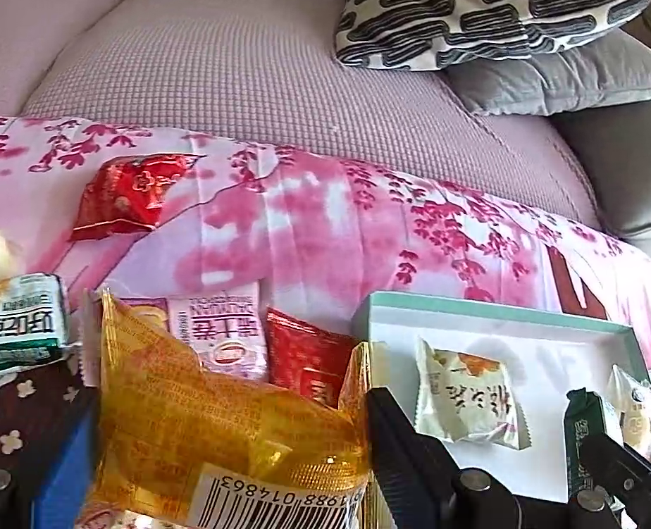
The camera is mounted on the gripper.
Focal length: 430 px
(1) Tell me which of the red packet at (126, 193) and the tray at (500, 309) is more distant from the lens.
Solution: The tray lies farther out.
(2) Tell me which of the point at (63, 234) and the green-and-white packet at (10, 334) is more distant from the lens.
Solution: The point at (63, 234) lies farther out.
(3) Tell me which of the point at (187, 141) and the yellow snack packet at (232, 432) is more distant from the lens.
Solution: The point at (187, 141) lies farther out.
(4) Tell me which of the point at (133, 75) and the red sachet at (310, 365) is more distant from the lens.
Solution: The point at (133, 75) lies farther out.
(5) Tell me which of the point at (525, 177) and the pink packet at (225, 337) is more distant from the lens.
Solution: The point at (525, 177) lies farther out.
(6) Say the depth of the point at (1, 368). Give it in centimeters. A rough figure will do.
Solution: I'd say 17 cm.
